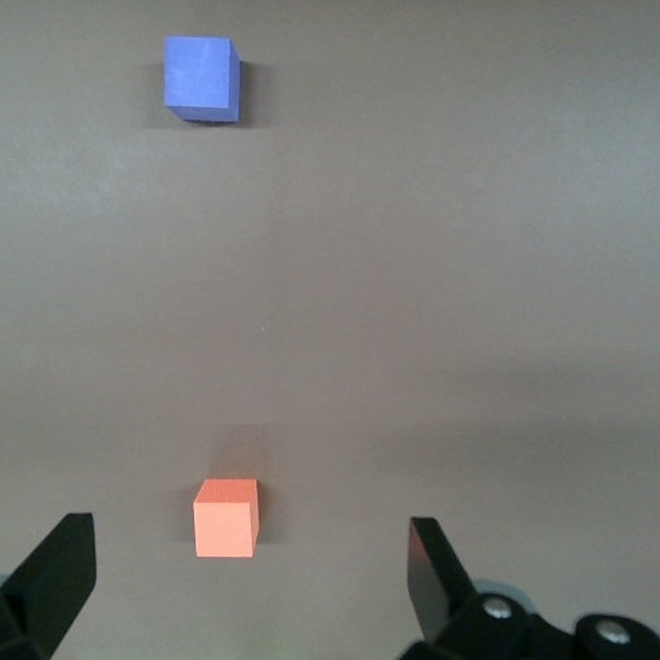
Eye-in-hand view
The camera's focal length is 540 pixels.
right of the claw: the blue block located at (200, 62)? Write 1 for yes and 0 for no.
0
how far r the fingers from the orange block located at (225, 506)
Tell me briefly.
41.6 centimetres, roughly.
Give the along-axis distance from the fingertip plane to the blue block located at (200, 62). Tell me briefly.
35.0 centimetres ahead.
